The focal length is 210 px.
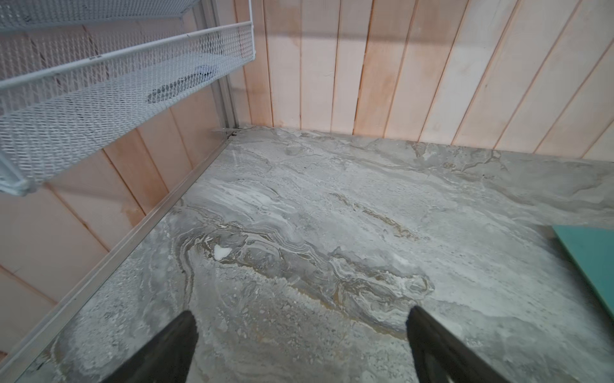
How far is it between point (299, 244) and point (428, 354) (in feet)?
0.586

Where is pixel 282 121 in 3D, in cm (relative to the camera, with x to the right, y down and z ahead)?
(-4.3, -16.1, 49.1)

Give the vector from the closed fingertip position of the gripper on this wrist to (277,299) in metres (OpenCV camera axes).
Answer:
(-0.022, 0.042, 0.113)

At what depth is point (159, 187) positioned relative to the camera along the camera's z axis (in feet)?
1.175

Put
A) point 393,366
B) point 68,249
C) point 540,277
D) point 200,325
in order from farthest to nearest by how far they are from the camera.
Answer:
point 68,249
point 540,277
point 200,325
point 393,366

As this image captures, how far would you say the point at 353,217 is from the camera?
27.9cm

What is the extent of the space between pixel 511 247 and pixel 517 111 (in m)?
0.280

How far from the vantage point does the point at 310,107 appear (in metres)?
0.459

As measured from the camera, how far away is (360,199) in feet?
0.991

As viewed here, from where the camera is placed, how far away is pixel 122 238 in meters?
0.309

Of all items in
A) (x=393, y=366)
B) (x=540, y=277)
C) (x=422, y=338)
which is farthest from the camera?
(x=540, y=277)

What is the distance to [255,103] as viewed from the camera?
1.580 feet

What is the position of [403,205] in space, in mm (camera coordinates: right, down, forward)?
(140, 11, 295)

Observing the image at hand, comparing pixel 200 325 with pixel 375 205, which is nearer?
pixel 200 325

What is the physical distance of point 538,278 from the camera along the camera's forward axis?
21.9 centimetres

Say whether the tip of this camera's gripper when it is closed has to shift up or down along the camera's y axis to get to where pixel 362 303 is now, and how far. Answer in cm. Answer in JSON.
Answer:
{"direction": "down", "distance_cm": 4.4}

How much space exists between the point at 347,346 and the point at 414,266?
108 mm

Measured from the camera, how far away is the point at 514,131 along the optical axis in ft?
1.319

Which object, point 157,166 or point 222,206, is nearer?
point 222,206

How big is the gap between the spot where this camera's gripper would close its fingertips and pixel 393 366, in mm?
129

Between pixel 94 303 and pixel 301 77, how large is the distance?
0.439 meters

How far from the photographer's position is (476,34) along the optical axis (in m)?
0.338

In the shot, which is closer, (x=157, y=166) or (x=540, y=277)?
(x=540, y=277)

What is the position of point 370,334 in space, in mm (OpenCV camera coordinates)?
(60, 111, 186)

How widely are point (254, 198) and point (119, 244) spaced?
20.1cm

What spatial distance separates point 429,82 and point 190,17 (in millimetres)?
421

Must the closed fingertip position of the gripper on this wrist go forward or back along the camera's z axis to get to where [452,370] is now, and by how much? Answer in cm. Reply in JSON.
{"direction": "back", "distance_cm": 2.8}
